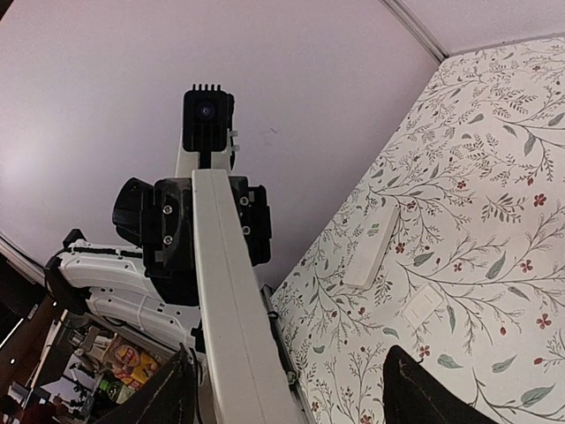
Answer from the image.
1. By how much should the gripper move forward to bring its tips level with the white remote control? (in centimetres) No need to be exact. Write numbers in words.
Thirty centimetres
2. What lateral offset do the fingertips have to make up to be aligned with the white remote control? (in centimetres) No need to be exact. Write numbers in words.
Twelve centimetres to the right
